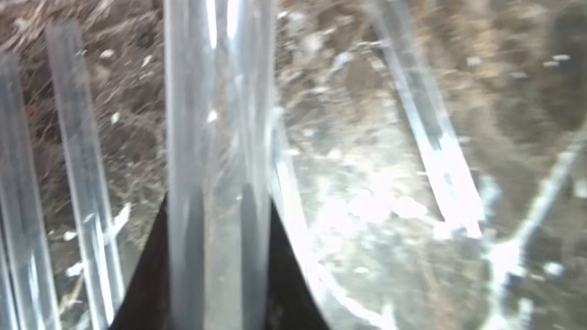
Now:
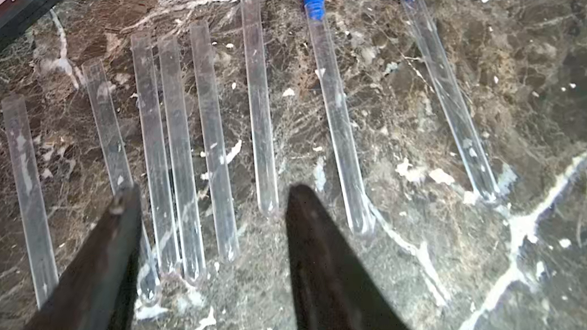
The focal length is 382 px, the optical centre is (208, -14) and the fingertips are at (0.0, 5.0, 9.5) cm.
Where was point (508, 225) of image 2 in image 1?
[488, 258]
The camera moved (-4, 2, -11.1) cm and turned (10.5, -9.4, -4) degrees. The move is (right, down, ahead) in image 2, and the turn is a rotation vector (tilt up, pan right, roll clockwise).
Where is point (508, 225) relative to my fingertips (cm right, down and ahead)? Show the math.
Match in image 1: (488, 258)
Lens distortion: small
Corrected for the turn = (488, 258) rotated by (-10.5, 9.4, 4) degrees = (641, 476)
Parallax in y = 476 - 225 = 251 px
Pixels from centre = 476 - (-14) = 490 px
Depth = (focal length * move down - pixels from centre * move ahead) / parallax = (382 * 2 - 490 * (-11.1)) / 251 = (764 - (-5439)) / 251 = 6203 / 251 = 24.7 cm
Right of the camera: about 19.5 cm
Down from the camera: about 14.6 cm
From the fingertips = (right, down, depth) - fingertips = (19.5, 14.6, 24.7) - (0.0, 5.0, 9.5) = (19.5, 9.6, 15.2) cm
Would the fingertips close on that exact spot? no
